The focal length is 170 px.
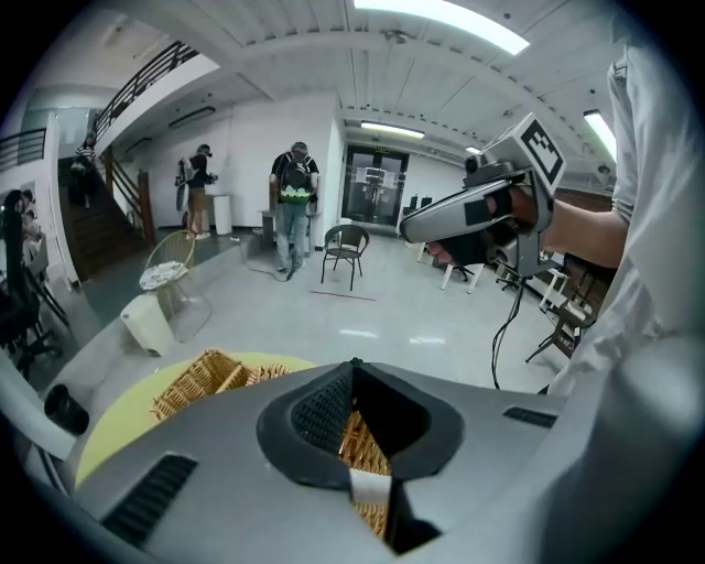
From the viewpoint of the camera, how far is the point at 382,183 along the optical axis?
15.242 feet

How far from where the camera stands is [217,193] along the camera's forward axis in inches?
97.45

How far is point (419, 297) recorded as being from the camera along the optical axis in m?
2.00

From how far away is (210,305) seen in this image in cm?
136.0

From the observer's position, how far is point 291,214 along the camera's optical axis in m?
1.92

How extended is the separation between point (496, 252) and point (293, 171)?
2.03 meters

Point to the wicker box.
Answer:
[204,380]

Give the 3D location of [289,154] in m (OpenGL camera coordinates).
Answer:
(-0.738, 1.468, -1.581)

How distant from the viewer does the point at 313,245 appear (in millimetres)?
2984

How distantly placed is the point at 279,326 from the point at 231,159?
3160 millimetres

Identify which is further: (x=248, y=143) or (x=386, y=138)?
(x=386, y=138)

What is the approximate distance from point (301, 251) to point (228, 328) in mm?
1322

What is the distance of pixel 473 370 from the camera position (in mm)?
1086

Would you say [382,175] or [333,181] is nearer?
[333,181]

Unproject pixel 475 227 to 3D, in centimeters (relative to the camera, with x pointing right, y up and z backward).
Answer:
(10.8, 4.8, -12.4)

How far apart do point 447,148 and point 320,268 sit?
4306mm

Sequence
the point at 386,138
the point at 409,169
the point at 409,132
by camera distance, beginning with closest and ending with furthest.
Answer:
the point at 409,132
the point at 386,138
the point at 409,169

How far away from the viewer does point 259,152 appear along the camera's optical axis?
7.255 feet
